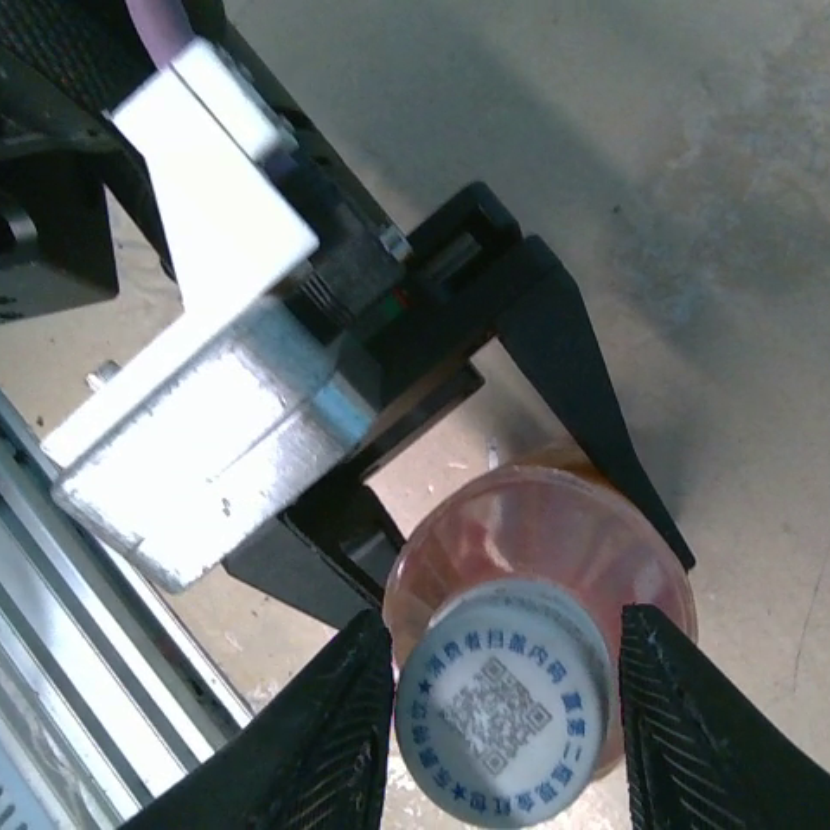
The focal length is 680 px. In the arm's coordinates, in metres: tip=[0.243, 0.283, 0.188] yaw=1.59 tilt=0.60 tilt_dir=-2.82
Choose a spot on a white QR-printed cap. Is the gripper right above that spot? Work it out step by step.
White QR-printed cap: pixel (505, 704)
Going straight down, the gripper lands at: (507, 642)
Error right in the image: about 0.002 m
Error up in the image: about -0.006 m
Image right, in the arm's axes = (cos(yaw), sin(yaw)) = (cos(1.59), sin(1.59)) = (-0.019, 1.000)
Image up, in the arm's axes = (-sin(yaw), cos(yaw)) = (-1.000, -0.019)
Move = error right * image right + error up * image up = 0.002 * (-0.019, 1.000) + (-0.006) * (-1.000, -0.019) = (0.006, 0.002) m
New position = tip + move = (0.243, 0.283) + (0.006, 0.002) = (0.249, 0.285) m
Distance to move = sqrt(0.006^2 + 0.002^2) = 0.006 m
Lined up (within 0.02 m)? 0.006 < 0.02, so yes
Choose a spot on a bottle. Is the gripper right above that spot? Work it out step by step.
Bottle: pixel (533, 557)
Going straight down, the gripper lands at: (507, 642)
Error right in the image: about -0.001 m
Error up in the image: about 0.008 m
Image right, in the arm's axes = (cos(yaw), sin(yaw)) = (cos(1.59), sin(1.59)) = (-0.019, 1.000)
Image up, in the arm's axes = (-sin(yaw), cos(yaw)) = (-1.000, -0.019)
Move = error right * image right + error up * image up = -0.001 * (-0.019, 1.000) + 0.008 * (-1.000, -0.019) = (-0.008, -0.001) m
New position = tip + move = (0.243, 0.283) + (-0.008, -0.001) = (0.235, 0.282) m
Distance to move = sqrt((-0.008)^2 + (-0.001)^2) = 0.008 m
Lined up (within 0.02 m)? 0.008 < 0.02, so yes
